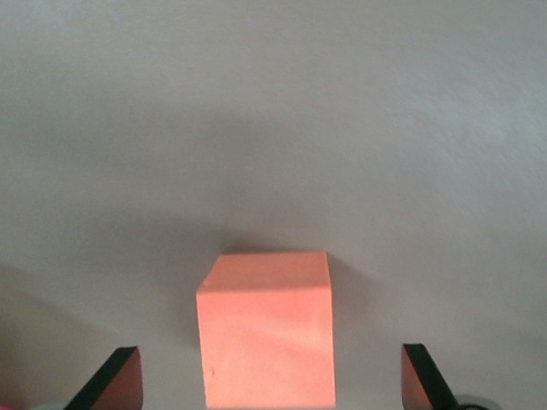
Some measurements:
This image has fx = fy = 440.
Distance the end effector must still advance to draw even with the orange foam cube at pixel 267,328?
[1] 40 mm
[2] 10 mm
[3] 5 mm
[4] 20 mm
1
